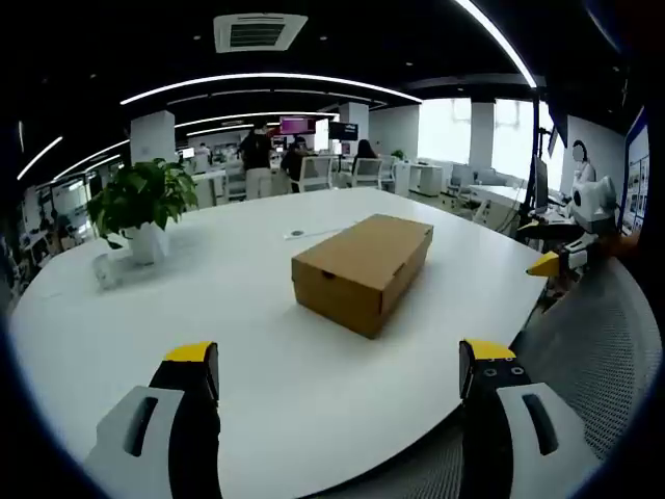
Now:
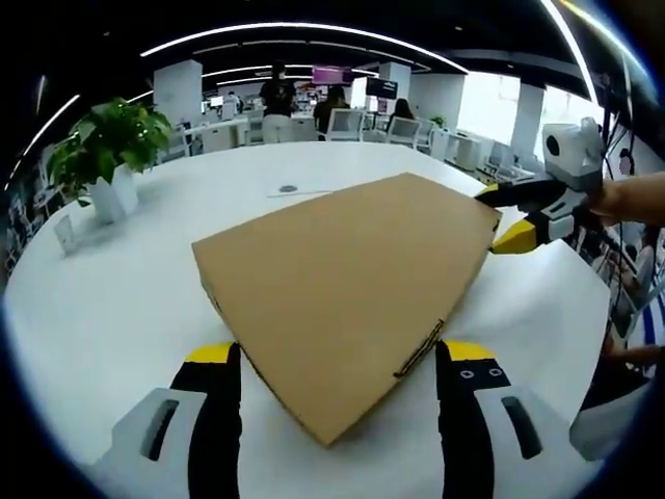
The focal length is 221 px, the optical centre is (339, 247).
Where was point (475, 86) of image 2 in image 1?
[429, 114]
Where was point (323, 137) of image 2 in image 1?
[296, 185]
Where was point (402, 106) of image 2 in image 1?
[364, 147]
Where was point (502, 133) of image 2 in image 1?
[459, 154]
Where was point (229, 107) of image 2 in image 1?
[202, 159]
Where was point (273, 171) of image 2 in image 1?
[279, 220]
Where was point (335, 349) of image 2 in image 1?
[368, 273]
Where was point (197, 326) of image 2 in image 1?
[279, 308]
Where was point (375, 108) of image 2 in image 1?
[339, 151]
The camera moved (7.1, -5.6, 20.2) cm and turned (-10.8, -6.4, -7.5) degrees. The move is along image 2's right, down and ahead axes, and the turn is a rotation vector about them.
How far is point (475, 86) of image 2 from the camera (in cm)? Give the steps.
Same point in image 1: (429, 114)
Lens distortion: too large to triangulate
Depth by eye ≈ 354.3 cm
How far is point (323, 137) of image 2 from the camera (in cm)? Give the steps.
Same point in image 1: (296, 185)
Lens distortion: too large to triangulate
Depth by eye ≈ 246.9 cm
